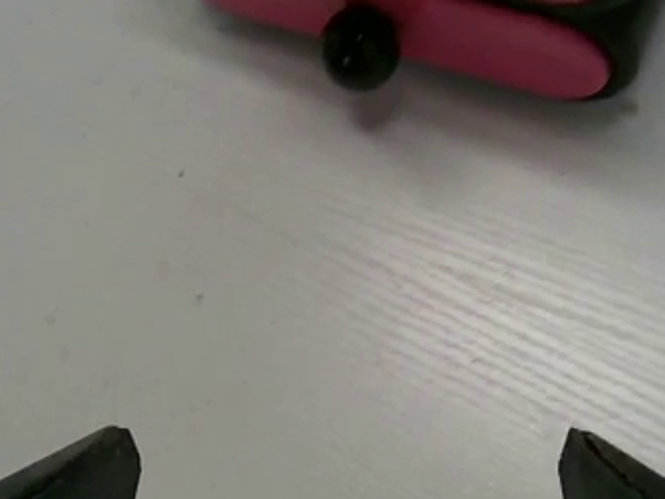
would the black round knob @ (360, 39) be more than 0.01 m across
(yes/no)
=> yes
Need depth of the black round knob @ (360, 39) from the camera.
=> 0.284 m
